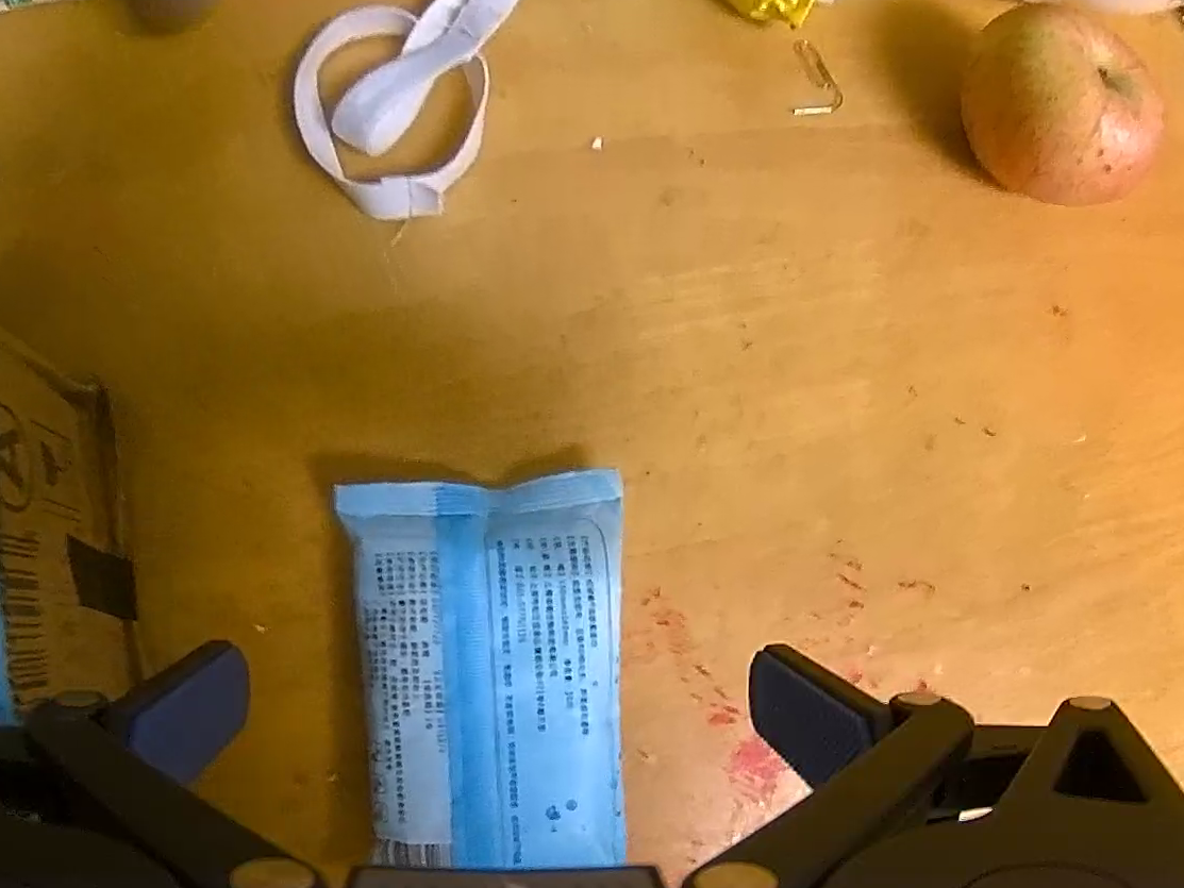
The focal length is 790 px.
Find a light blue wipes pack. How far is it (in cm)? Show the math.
Pixel: (485, 600)
Opposite edges: (364, 672), (618, 668)
Span in the image = √((618 − 364)² + (672 − 668)²) = 254 px
Real span ≈ 6.5 cm
Depth = focal length × real span ÷ span in the image = 790 × 6.5 ÷ 254 = 20.2 cm
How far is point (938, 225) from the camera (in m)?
0.23
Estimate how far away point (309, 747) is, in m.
0.20
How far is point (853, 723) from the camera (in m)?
0.09
